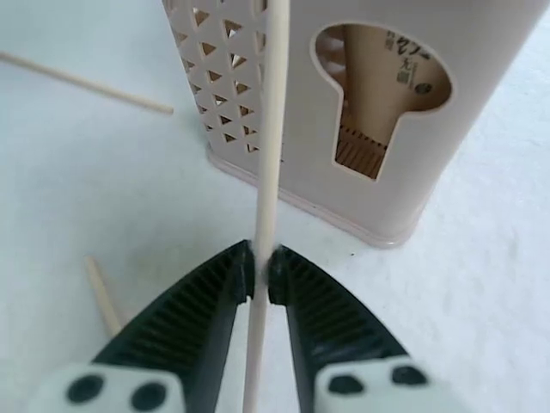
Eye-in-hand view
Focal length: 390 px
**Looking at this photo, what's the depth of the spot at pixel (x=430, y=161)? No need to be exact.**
approximately 0.16 m

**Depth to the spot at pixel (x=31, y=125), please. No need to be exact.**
approximately 0.29 m

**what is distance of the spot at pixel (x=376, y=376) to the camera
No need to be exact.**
approximately 0.08 m

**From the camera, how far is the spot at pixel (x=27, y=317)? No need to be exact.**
approximately 0.21 m

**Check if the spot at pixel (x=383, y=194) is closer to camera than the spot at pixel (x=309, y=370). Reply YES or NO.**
NO

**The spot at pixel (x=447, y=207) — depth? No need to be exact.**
approximately 0.24 m

